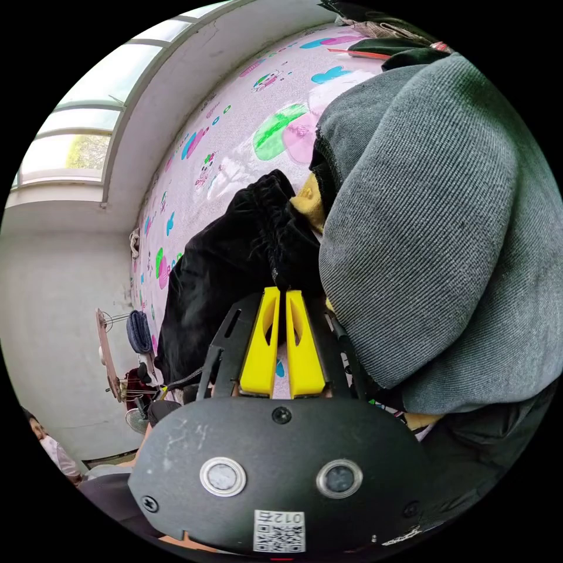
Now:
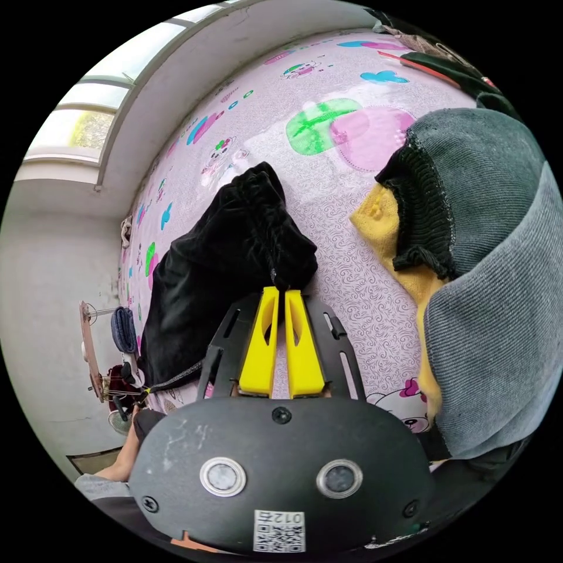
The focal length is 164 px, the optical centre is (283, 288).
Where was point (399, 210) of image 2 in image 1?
[319, 187]
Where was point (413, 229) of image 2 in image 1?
[332, 198]
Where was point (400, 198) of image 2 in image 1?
[319, 177]
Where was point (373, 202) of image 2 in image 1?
[307, 186]
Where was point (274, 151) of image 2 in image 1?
[245, 160]
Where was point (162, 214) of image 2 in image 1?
[167, 223]
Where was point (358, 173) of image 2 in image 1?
[300, 167]
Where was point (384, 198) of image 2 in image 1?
[312, 181]
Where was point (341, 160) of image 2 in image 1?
[290, 161]
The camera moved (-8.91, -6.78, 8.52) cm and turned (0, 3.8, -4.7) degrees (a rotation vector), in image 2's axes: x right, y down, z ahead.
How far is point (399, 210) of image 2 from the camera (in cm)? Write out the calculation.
Same point in image 1: (319, 187)
Lens distortion: too large to triangulate
Depth ≈ 16.6 cm
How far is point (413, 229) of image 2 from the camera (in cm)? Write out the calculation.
Same point in image 1: (332, 198)
Lens distortion: too large to triangulate
Depth ≈ 16.4 cm
